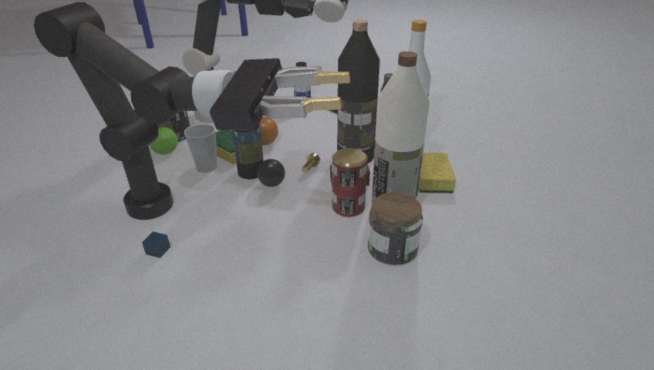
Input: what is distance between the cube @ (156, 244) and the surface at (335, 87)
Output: about 82.7cm
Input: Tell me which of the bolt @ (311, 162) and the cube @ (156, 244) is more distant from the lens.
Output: the bolt
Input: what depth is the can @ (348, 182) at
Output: about 81.9cm
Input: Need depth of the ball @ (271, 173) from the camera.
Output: about 91.8cm
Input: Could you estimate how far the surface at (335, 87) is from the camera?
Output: about 140.7cm
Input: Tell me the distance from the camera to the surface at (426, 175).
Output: about 92.7cm
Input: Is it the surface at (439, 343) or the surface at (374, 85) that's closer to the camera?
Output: the surface at (439, 343)
